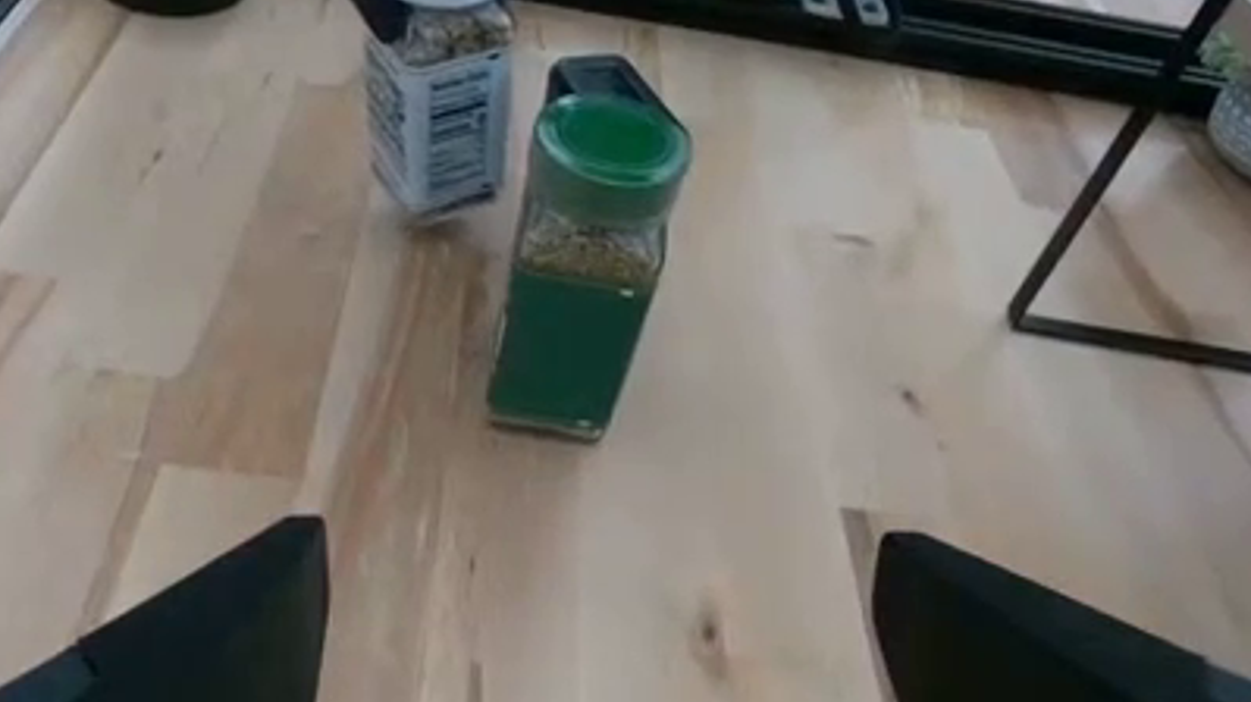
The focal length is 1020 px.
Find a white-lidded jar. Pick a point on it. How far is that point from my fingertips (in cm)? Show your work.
Where the fingertips would meet: at (609, 567), depth ≈ 10.9 cm
White-lidded jar: at (434, 76), depth ≈ 34.1 cm
Forward = object depth − fingertip depth = 34.1 − 10.9 = 23.2 cm
Right of the fingertips ≈ -3.6 cm
Down from the fingertips ≈ -12.5 cm
Total distance = √(forward² + right² + down²) = √(23.2² + (-3.6)² + (-12.5)²) = 26.6 cm
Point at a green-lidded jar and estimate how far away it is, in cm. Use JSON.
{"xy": [609, 151], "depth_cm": 27.4}
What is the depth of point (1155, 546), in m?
0.357
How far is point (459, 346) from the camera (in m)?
0.372
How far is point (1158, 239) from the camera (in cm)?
49.6
